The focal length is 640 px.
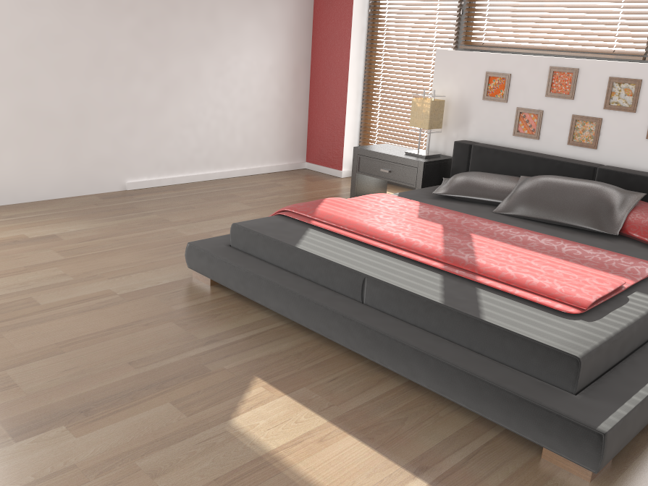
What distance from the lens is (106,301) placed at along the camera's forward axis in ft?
9.82

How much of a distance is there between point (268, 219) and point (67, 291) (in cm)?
103

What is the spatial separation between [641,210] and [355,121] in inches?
119

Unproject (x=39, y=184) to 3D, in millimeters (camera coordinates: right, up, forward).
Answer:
(-2007, 416, 4565)

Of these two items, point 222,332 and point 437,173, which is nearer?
point 222,332

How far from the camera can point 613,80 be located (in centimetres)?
398

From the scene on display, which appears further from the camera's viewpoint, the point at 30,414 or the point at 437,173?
the point at 437,173

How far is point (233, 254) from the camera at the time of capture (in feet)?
10.3

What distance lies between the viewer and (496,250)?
113 inches

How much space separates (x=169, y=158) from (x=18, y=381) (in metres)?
3.18

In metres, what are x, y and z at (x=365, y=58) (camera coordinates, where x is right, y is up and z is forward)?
(0.38, 1.65, 5.75)

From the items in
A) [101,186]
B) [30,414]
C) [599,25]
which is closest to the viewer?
[30,414]

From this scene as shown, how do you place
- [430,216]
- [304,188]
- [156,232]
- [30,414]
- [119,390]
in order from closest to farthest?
[30,414] < [119,390] < [430,216] < [156,232] < [304,188]

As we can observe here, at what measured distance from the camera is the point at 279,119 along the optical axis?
593cm

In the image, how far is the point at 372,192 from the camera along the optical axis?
17.4 feet

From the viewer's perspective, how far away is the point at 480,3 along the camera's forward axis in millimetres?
4871

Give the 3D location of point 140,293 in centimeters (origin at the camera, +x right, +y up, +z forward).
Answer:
(-88, -24, 310)

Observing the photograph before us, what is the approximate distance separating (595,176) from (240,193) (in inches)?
104

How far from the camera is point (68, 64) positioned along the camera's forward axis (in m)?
4.49

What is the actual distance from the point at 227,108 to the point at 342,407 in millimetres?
3806

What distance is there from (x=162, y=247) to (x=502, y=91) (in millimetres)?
2593

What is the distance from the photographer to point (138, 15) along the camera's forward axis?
475 cm
